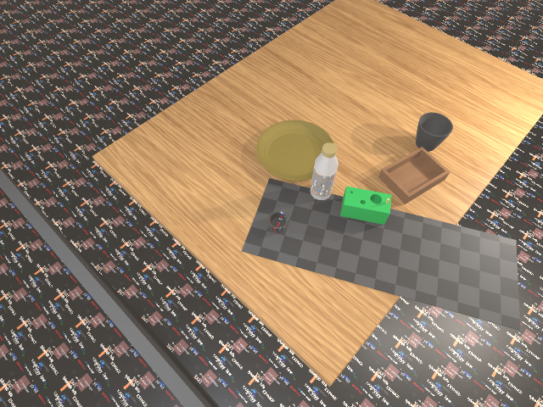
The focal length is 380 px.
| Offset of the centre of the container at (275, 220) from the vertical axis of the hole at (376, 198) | 8.7 inches |
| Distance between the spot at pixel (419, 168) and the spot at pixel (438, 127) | 5.0 inches |
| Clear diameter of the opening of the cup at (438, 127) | 3.0 inches |
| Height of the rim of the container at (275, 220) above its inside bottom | 0.7 inches |
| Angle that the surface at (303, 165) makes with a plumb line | 90° |
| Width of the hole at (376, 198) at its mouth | 1.0 inches |
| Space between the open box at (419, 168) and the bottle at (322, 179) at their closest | 5.0 inches |
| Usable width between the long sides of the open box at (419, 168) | 3.1 inches |
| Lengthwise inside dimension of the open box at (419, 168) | 4.7 inches |
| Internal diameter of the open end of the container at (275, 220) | 1.4 inches |
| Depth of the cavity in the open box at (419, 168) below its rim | 0.9 inches |
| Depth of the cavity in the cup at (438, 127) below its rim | 2.7 inches |
